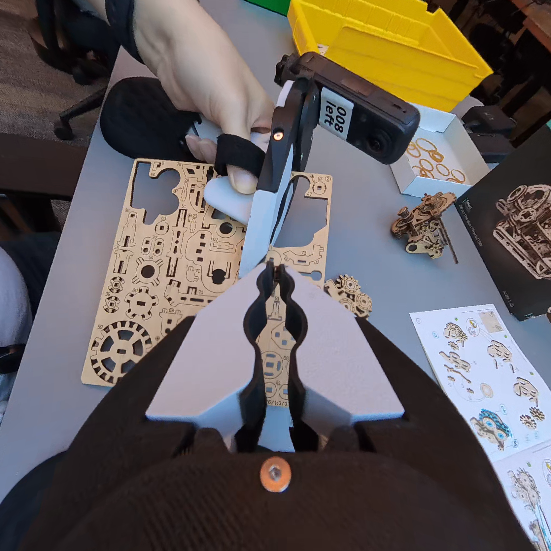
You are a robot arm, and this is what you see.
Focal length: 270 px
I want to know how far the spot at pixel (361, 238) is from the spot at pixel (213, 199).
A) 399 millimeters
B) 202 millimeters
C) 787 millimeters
B
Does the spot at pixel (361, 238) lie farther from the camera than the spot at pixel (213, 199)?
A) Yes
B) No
A
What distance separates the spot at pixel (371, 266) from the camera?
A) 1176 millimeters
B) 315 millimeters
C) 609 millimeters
B
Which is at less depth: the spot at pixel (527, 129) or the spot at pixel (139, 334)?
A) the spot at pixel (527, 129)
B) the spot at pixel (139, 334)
B
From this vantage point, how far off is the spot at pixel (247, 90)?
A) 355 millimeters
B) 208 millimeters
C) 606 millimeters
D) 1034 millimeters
B
